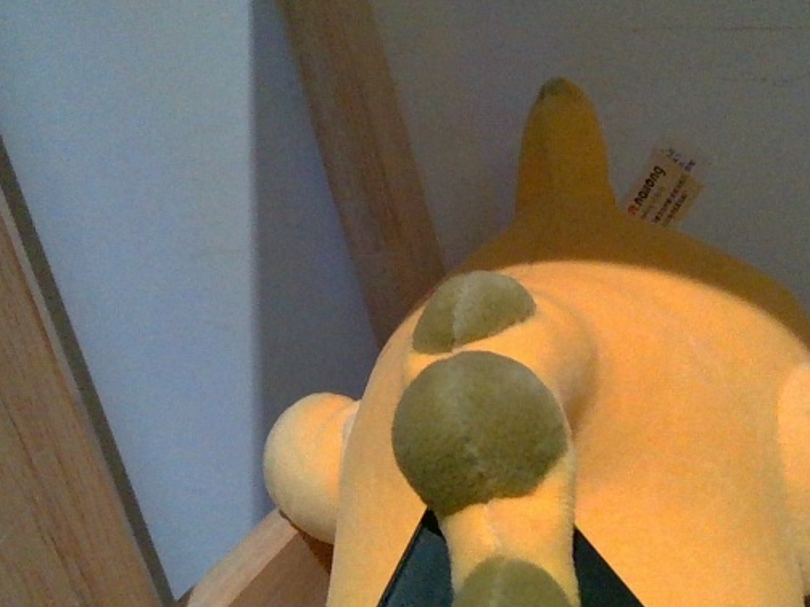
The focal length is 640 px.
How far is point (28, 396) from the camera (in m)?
0.118
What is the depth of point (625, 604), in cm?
6.6
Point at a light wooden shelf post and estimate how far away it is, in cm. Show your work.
Pixel: (356, 137)
Endpoints: (319, 144), (403, 120)
Span in the image = √((403 − 319)² + (144 − 120)²) = 87 px
Actual span ≈ 4.0 cm
Distance from the camera = focal length × actual span ÷ span in the image = 640 × 4.0 ÷ 87 = 29.4 cm
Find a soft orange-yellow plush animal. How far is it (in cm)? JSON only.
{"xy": [672, 425], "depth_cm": 11.5}
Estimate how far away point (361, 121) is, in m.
0.284
